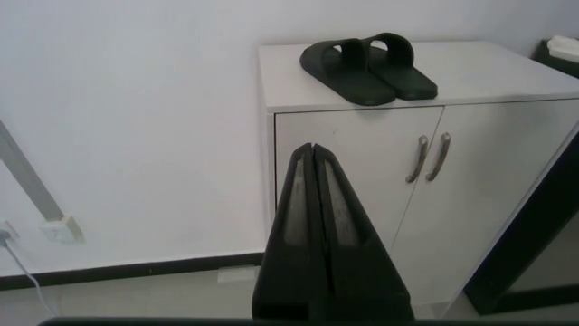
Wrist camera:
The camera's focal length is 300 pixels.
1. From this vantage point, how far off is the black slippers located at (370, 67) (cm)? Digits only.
39.0
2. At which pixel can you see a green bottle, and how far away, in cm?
No green bottle in this image
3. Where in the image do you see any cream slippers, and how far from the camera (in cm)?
Not visible
